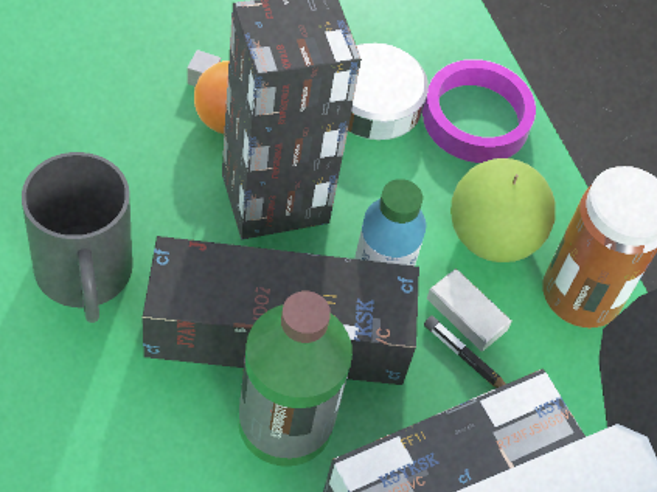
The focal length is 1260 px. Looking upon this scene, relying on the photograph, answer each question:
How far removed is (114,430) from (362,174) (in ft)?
0.983

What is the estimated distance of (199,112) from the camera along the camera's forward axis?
1.034 m

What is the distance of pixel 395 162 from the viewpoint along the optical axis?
106.4 cm

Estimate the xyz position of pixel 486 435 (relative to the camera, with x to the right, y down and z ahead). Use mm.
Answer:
(109, 131, 869)

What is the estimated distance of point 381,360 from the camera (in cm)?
92.1

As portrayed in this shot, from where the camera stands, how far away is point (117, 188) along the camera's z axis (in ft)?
3.051

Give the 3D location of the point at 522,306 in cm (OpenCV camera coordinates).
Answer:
(15.5, 4.8, 100.1)

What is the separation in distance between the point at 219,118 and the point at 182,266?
162 millimetres

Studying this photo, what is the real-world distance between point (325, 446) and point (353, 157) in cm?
26.4

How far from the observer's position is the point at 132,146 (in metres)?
1.044

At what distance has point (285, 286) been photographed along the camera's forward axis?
91.4 centimetres

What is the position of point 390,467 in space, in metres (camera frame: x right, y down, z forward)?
(0.042, 0.149, 0.849)

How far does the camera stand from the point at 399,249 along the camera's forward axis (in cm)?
92.2

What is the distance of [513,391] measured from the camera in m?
0.889

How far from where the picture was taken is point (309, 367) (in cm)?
80.4
